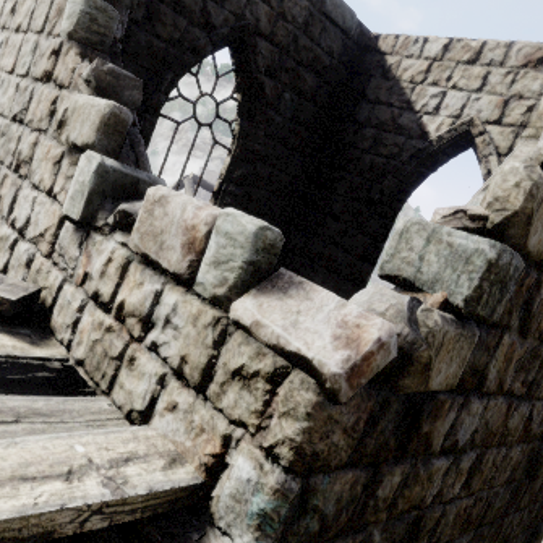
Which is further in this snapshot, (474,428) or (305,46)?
(305,46)

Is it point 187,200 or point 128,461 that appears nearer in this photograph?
point 128,461

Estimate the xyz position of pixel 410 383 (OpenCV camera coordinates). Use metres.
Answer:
(0.63, 0.51, 2.34)

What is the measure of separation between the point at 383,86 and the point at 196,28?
3.48 m

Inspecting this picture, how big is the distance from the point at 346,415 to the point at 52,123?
3.44 metres

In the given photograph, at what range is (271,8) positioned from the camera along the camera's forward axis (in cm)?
785

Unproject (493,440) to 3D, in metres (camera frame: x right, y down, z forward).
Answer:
(1.60, 1.21, 3.73)

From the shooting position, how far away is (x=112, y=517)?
2.04 m

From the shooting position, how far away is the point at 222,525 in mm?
2230

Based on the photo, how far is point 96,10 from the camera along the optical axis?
4.17m

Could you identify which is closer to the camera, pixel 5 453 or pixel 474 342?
pixel 5 453

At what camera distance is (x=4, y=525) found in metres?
1.71

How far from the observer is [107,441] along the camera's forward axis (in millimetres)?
2369

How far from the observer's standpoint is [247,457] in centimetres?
221

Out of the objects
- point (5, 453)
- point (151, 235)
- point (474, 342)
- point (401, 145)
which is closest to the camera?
point (5, 453)

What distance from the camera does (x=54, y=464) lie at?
6.85ft

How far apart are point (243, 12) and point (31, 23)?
3478 mm

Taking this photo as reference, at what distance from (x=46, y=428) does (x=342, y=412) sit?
1433 millimetres

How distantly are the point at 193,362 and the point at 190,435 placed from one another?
350 millimetres

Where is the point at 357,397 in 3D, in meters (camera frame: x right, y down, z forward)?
(0.36, 0.54, 2.19)

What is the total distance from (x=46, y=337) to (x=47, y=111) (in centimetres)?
201

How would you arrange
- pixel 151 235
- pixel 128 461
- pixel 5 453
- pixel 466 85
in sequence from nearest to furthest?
pixel 5 453 → pixel 128 461 → pixel 151 235 → pixel 466 85

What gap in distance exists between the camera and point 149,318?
9.39ft
